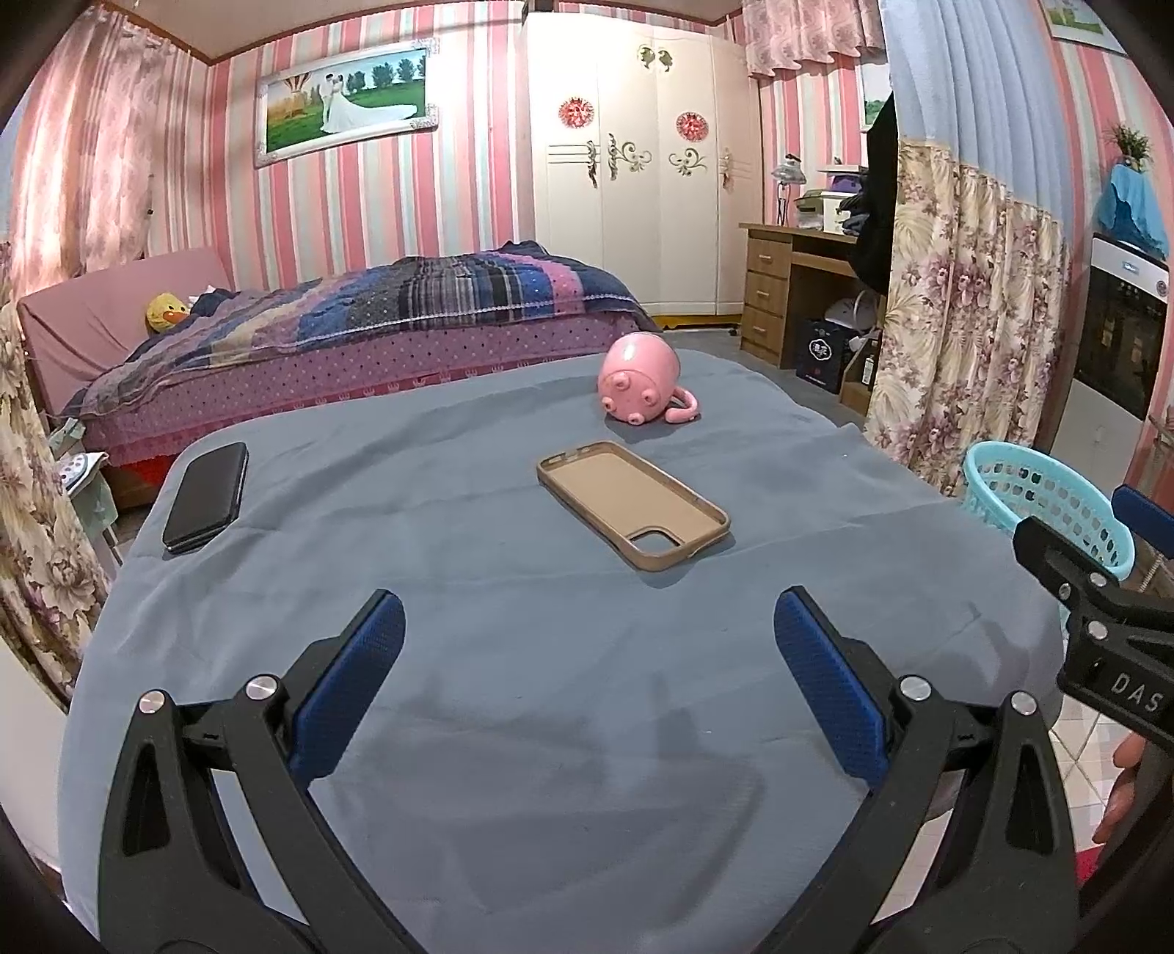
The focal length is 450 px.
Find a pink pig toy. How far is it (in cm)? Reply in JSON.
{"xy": [642, 365], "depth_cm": 40.9}
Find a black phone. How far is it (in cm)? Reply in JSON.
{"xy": [205, 505], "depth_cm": 29.3}
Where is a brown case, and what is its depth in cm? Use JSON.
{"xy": [613, 488], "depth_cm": 33.3}
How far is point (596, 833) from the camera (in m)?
0.132
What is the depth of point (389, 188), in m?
2.420
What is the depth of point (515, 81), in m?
2.231
